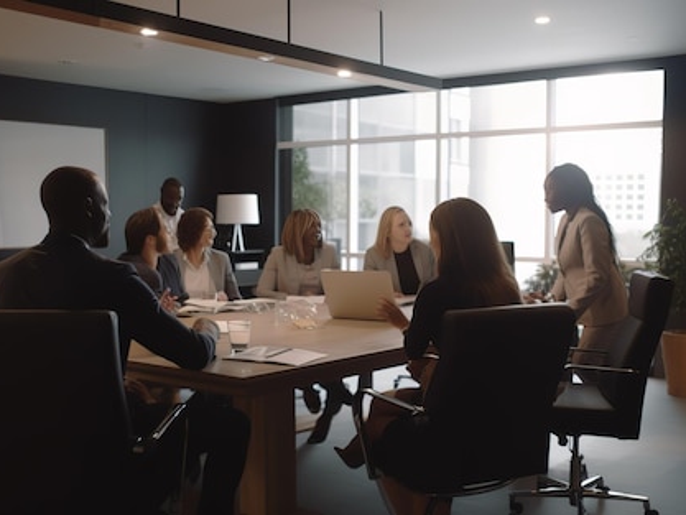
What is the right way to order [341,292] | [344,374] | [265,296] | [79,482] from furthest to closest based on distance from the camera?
[265,296], [341,292], [344,374], [79,482]

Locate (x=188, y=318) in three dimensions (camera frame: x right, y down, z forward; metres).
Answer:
(-0.73, 0.29, 4.16)

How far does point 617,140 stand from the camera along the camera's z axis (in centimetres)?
794

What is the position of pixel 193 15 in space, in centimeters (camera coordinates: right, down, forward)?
(-96, -155, 566)

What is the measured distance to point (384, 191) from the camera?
9528 millimetres

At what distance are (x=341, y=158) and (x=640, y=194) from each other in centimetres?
327

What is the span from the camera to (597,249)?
4.21 meters

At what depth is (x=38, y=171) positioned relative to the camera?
28.1 ft

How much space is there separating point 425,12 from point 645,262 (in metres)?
2.84

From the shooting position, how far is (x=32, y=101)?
857cm

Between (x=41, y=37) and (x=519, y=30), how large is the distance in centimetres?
343

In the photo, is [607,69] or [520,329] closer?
[520,329]

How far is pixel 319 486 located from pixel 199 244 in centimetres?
161

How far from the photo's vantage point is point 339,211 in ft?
32.4

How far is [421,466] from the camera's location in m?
2.68

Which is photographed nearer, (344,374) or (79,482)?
(79,482)

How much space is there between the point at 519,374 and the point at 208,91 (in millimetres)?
7473

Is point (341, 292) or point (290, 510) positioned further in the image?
point (341, 292)

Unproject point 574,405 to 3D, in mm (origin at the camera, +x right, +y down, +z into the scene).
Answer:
(874, 560, 3436)

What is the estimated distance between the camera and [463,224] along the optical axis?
2.89 m

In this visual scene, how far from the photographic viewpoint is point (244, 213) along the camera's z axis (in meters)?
9.70

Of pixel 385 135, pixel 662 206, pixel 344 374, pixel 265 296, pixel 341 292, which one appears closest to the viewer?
pixel 344 374

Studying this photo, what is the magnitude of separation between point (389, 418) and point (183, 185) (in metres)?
7.56
